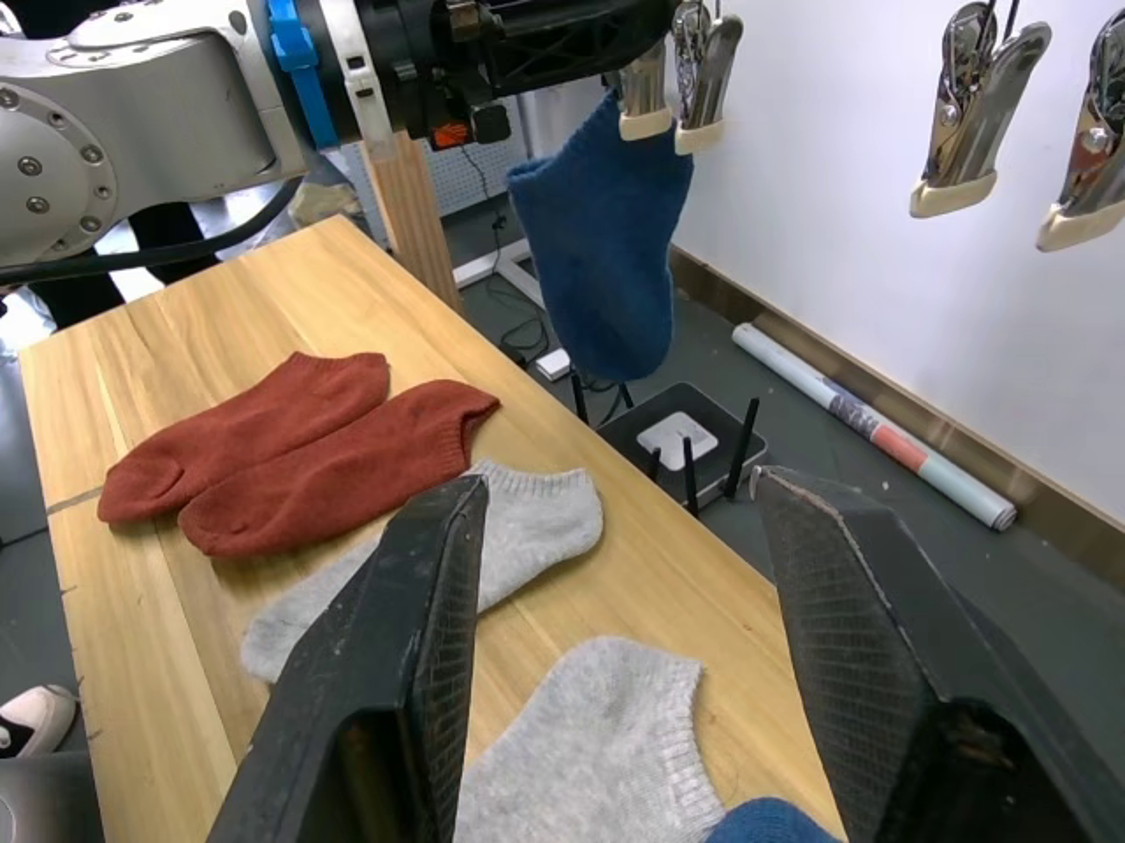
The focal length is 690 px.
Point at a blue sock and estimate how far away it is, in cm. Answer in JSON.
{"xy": [591, 267], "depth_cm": 38.3}
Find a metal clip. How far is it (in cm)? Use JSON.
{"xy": [981, 83], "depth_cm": 17.5}
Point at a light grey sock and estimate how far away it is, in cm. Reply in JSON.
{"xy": [600, 763], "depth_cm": 26.8}
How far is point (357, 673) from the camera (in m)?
0.061
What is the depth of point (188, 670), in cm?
32.6
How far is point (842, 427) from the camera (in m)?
1.238
